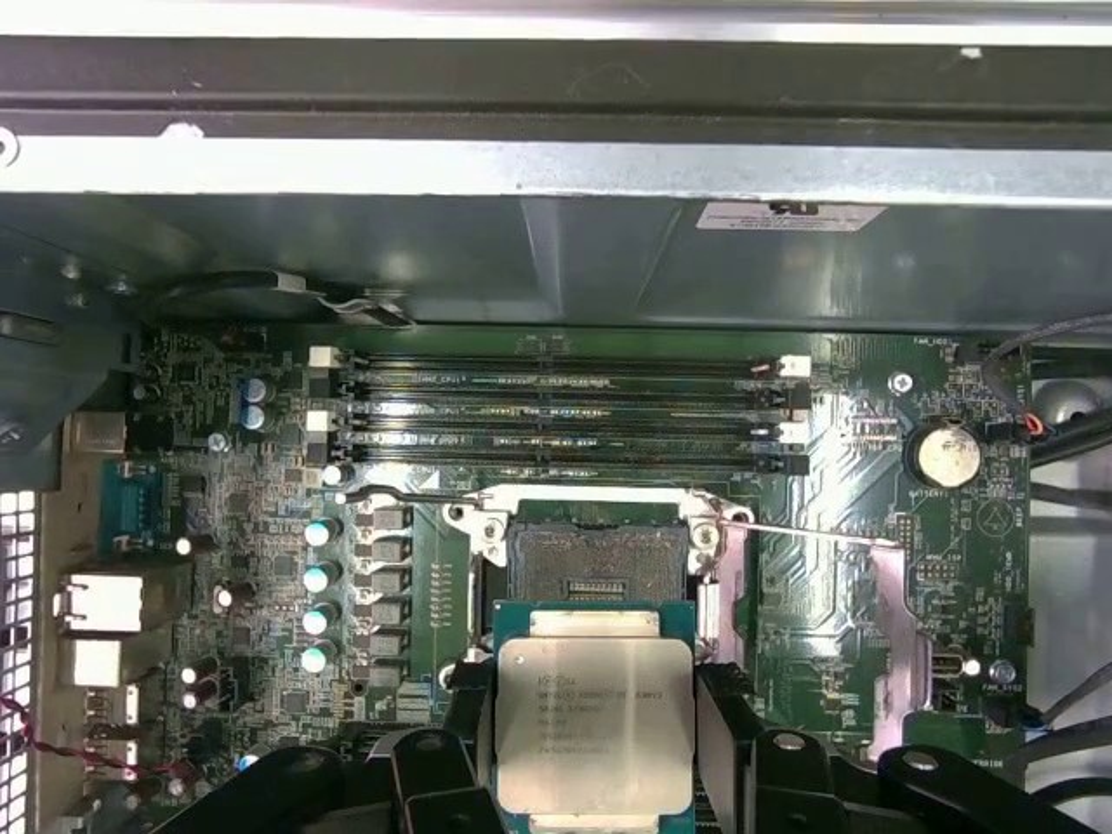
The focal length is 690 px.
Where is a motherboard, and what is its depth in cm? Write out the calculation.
Position in the image: (350, 487)
Edge pixels: (152, 575), (1026, 546)
Size in the image = sqrt((1026 - 152)^2 + (575 - 546)^2) = 874 px
Physical size: about 28.5 cm
Depth = focal length * physical size / size in the image = 690 * 28.5 / 874 = 22.5 cm
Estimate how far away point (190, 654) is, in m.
0.233
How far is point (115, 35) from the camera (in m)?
0.082
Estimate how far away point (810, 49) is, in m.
0.080
